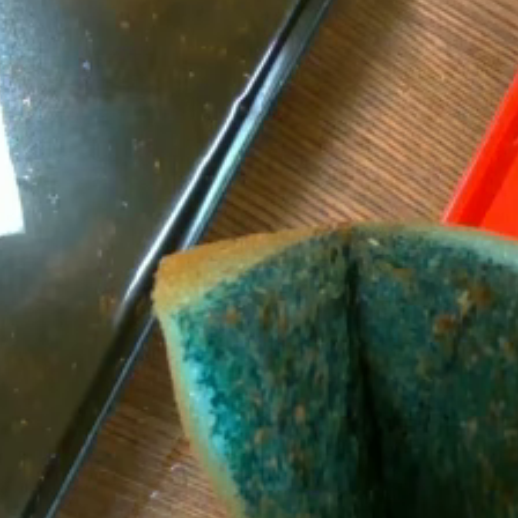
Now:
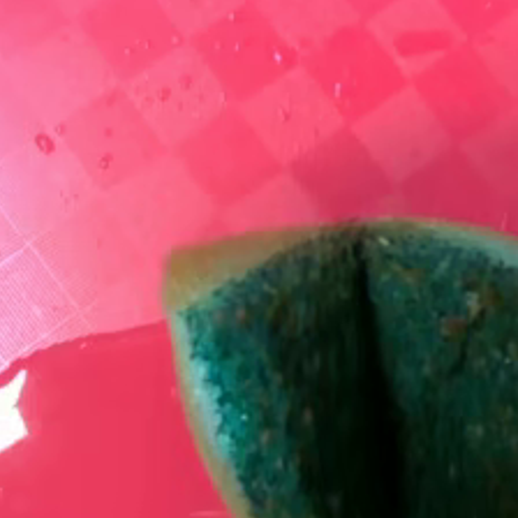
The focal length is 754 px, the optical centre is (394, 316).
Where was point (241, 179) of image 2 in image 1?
out of view
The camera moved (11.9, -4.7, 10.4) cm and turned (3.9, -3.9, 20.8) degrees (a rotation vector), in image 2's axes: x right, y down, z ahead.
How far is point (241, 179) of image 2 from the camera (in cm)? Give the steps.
Same point in image 1: out of view, so can't triangulate
Depth: about 11.7 cm
